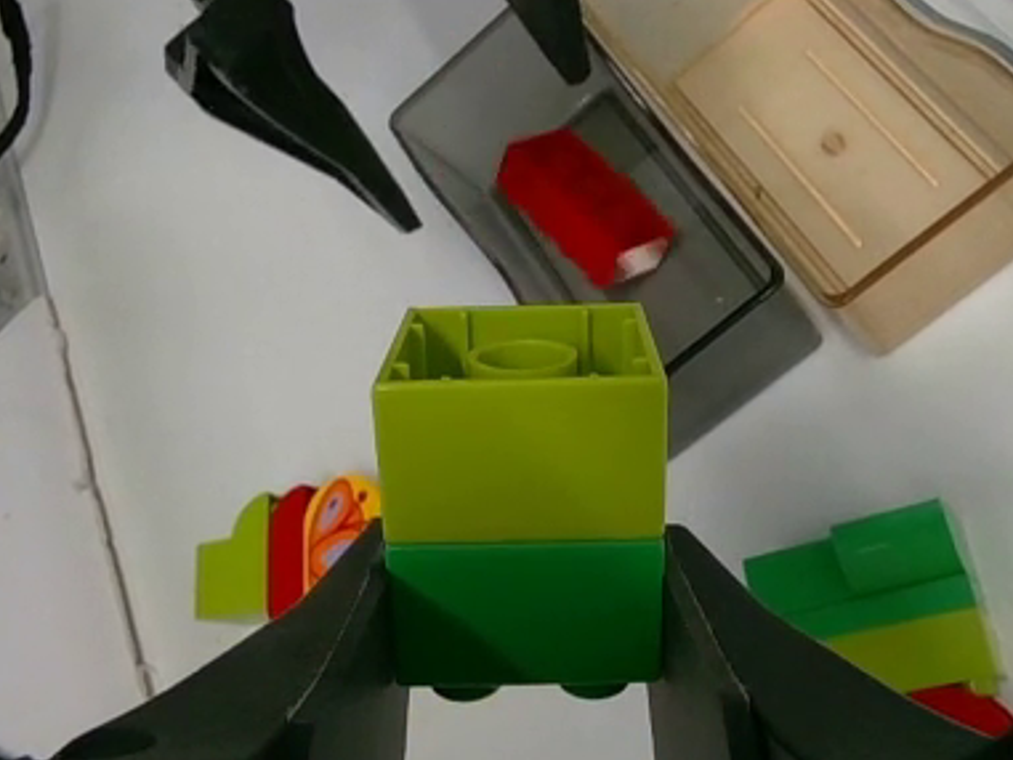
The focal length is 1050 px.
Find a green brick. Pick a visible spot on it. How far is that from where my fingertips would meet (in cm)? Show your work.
Where the fingertips would meet: pixel (528, 550), depth ≈ 14.9 cm
Green brick: pixel (519, 418), depth ≈ 11.2 cm
Ahead = object depth - fingertip depth = 11.2 - 14.9 = -3.7 cm
Right of the fingertips ≈ 0.0 cm
Down from the fingertips ≈ -1.9 cm
Total distance = sqrt(ahead^2 + right^2 + down^2) = sqrt((-3.7)^2 + 0.0^2 + (-1.9)^2) = 4.2 cm
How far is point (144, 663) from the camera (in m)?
0.472
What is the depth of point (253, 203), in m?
0.518
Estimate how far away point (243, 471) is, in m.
0.475
